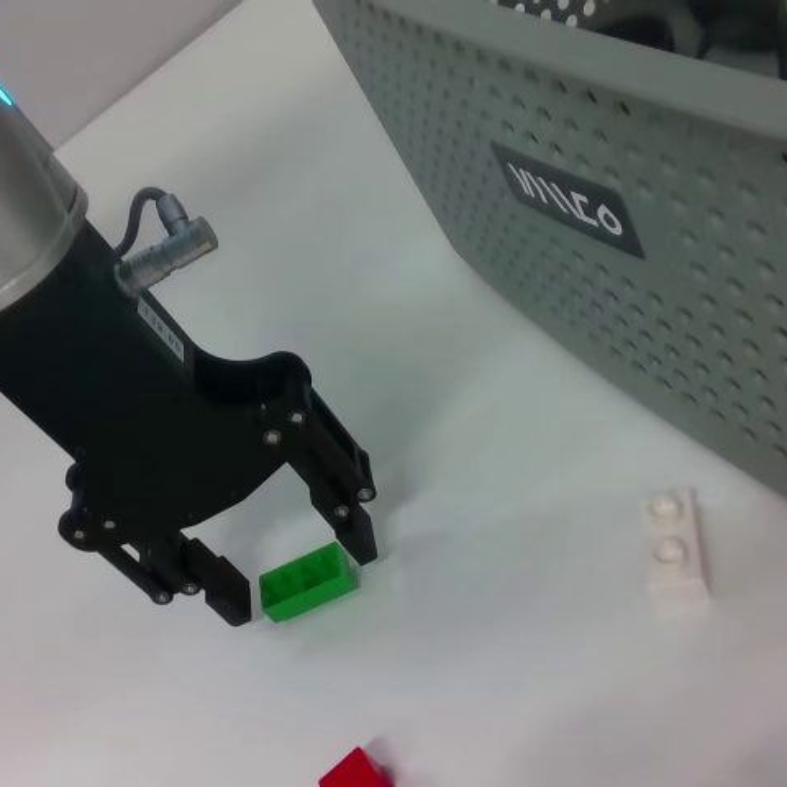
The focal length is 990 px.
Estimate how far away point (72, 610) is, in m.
0.41
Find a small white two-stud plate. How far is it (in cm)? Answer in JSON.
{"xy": [676, 550], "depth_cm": 28.9}
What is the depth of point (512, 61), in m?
0.23
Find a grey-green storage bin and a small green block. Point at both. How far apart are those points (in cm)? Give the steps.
Grey-green storage bin: at (676, 246), depth ≈ 22.7 cm
Small green block: at (309, 582), depth ≈ 34.7 cm
Gap across the image ≈ 13.3 cm
Depth gap = 34.7 - 22.7 = 12.0 cm
Distance = √(gap across the image² + depth gap²) = √(13.3² + 12.0²) = 17.9 cm
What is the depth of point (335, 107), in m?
0.57
